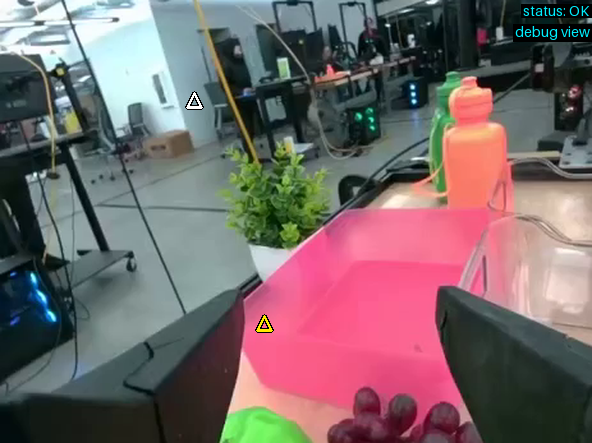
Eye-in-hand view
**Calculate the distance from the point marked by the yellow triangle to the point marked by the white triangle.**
5.93 m

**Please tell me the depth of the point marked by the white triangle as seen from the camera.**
5.86 m

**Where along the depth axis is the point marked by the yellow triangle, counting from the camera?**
0.38 m

